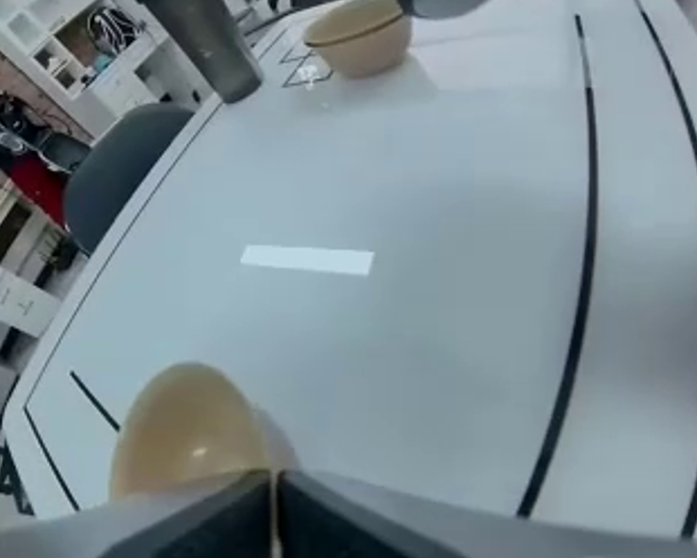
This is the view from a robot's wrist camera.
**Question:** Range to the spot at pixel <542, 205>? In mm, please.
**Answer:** 195

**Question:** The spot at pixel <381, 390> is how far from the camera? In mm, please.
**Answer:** 171

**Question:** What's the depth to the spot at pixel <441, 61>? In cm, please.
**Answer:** 30.1

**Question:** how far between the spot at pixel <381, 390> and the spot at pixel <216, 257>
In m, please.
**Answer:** 0.173

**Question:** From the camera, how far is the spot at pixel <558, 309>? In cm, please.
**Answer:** 16.4

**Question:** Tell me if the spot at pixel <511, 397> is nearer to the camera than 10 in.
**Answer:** Yes

